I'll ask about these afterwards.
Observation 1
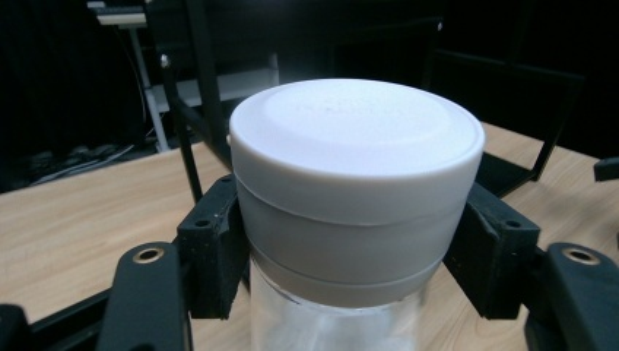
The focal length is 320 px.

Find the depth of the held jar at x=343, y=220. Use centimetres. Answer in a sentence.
The distance between the camera and the held jar at x=343, y=220 comes out to 5.9 centimetres.

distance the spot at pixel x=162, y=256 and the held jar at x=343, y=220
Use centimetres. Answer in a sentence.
The actual distance between the spot at pixel x=162, y=256 and the held jar at x=343, y=220 is close to 4.0 centimetres.

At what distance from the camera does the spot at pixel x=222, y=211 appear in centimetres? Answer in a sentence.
In camera coordinates, the spot at pixel x=222, y=211 has a depth of 7.8 centimetres.

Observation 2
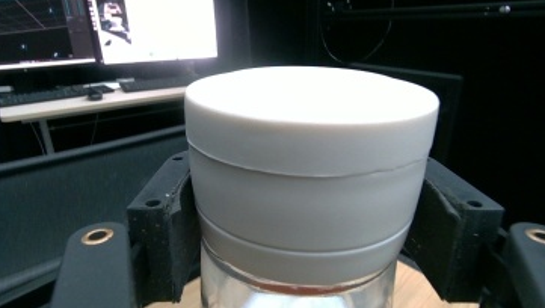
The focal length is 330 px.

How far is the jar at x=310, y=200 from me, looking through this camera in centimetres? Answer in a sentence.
The camera is separated from the jar at x=310, y=200 by 6.1 centimetres.

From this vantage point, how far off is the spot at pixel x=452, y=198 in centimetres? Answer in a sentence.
Along the camera's viewing axis, the spot at pixel x=452, y=198 is 7.5 centimetres out.

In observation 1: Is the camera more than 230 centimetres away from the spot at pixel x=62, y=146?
No.

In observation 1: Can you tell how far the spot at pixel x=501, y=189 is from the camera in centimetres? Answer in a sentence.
The photo places the spot at pixel x=501, y=189 at a depth of 33.5 centimetres.

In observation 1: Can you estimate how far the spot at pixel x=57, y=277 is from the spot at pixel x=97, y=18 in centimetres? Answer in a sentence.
The spot at pixel x=57, y=277 lies at a distance from the spot at pixel x=97, y=18 of about 126.4 centimetres.

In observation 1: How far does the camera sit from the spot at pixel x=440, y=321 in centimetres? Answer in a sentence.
The distance between the camera and the spot at pixel x=440, y=321 comes out to 21.9 centimetres.

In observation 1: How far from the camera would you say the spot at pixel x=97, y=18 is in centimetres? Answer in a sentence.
Relative to the camera, the spot at pixel x=97, y=18 sits at a depth of 115.5 centimetres.

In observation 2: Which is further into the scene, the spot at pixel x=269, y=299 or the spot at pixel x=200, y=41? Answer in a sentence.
Measured from the camera, the farther of the spot at pixel x=269, y=299 and the spot at pixel x=200, y=41 is the spot at pixel x=200, y=41.

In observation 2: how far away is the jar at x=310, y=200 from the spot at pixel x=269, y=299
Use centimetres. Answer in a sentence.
Taking depth into account, the spot at pixel x=269, y=299 and the jar at x=310, y=200 are 2.7 centimetres apart.

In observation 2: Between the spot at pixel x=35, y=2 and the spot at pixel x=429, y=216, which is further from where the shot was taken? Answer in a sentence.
Measured from the camera, the farther of the spot at pixel x=429, y=216 and the spot at pixel x=35, y=2 is the spot at pixel x=35, y=2.

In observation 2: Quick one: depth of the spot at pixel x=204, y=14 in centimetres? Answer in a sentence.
The distance from the camera to the spot at pixel x=204, y=14 is 171.5 centimetres.

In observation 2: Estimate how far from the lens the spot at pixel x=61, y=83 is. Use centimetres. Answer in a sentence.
The spot at pixel x=61, y=83 sits 150.8 centimetres from the camera.

